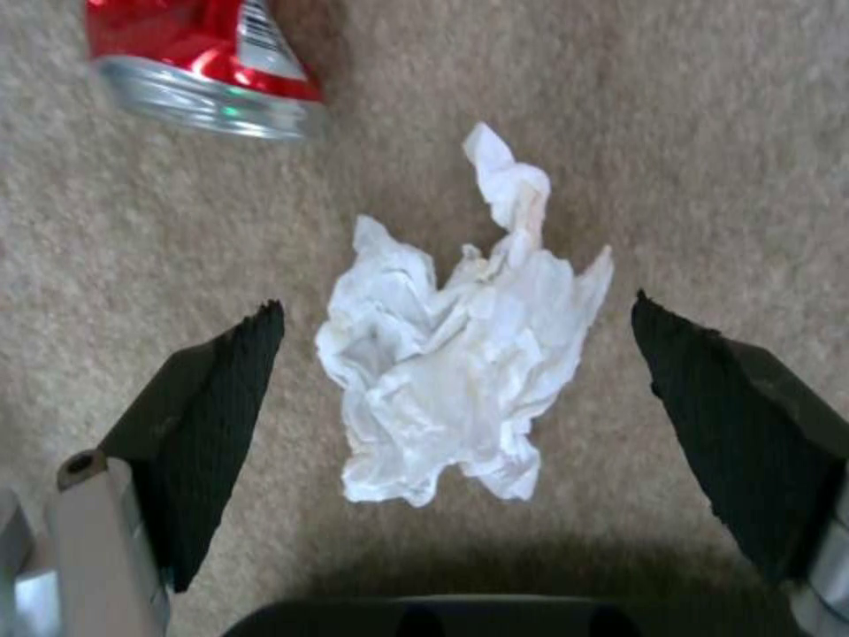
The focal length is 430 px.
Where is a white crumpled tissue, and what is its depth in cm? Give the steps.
Location: (461, 354)
Edges: (336, 282), (575, 371)
Size in pixels = √((575 - 336)² + (371 - 282)²) = 255 px
Actual size ≈ 8.3 cm
Distance from the camera = focal length · actual size / size in pixels = 430 · 8.3 / 255 = 14.0 cm
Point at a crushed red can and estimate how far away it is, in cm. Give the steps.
Location: (203, 62)
Edges: (97, 70), (305, 70)
Size in pixels = 305 - 97 = 208 px
Actual size ≈ 4.5 cm
Distance from the camera = focal length · actual size / size in pixels = 430 · 4.5 / 208 = 9.3 cm
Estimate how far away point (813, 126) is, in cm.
11.2
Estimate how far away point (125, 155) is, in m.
0.158
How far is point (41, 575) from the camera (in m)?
0.064
